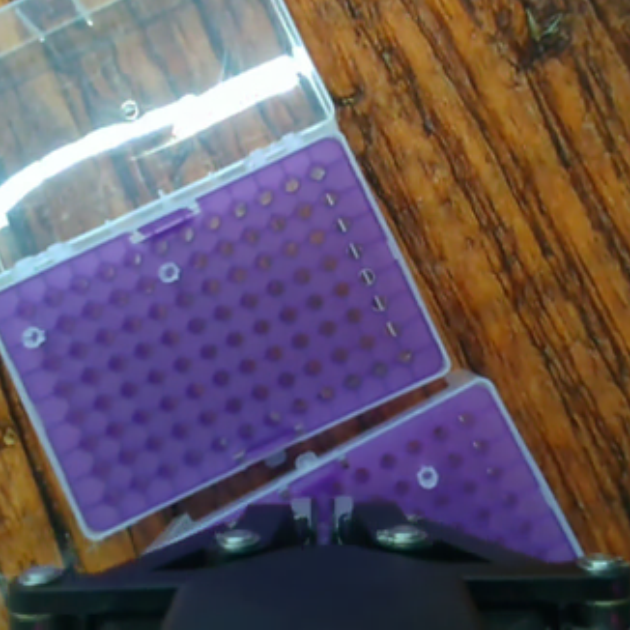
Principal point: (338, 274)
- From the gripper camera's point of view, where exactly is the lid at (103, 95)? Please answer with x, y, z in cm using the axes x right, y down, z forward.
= (-8.3, -6.3, 31.1)
